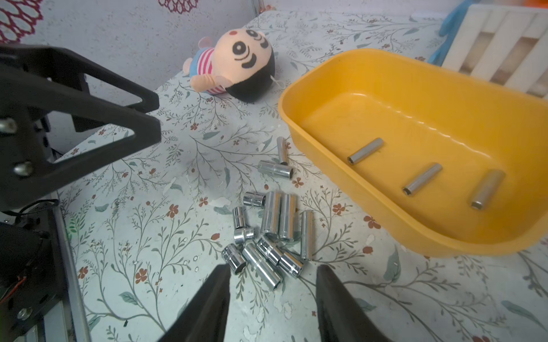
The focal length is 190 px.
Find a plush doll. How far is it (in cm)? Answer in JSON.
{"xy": [233, 68], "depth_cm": 30.6}
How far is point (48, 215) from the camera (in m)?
0.321
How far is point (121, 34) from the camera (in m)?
0.482
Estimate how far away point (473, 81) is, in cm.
19.3
